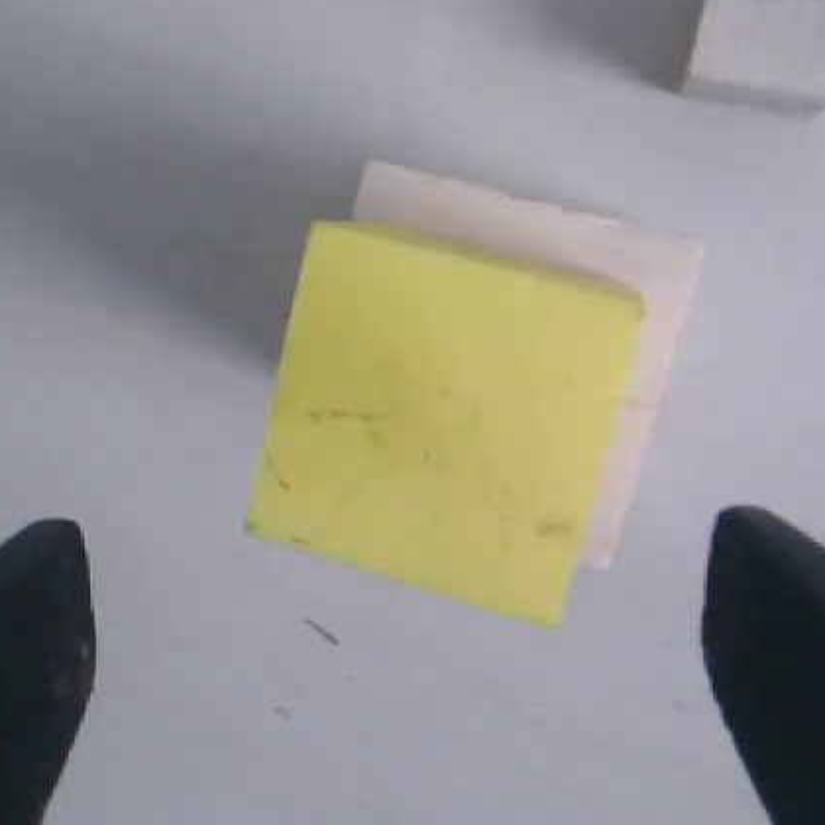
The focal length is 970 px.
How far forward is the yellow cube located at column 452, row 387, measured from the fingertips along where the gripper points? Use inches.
roughly 2.1 inches

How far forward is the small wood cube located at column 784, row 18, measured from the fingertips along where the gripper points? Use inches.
roughly 6.1 inches

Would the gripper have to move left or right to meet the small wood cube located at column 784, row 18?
right

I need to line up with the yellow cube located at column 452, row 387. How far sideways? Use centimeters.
1.1 centimeters right

